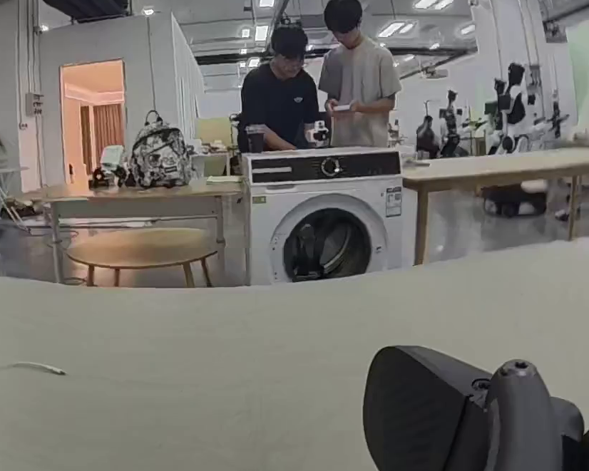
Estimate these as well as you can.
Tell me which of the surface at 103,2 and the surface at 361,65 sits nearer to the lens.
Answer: the surface at 361,65
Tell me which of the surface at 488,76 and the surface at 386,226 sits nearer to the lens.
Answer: the surface at 386,226
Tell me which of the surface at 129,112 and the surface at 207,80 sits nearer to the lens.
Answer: the surface at 129,112
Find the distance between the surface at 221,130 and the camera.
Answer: 7.41 m
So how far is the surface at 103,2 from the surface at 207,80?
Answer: 3.52 m
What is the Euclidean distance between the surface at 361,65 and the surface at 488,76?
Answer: 5.37 m
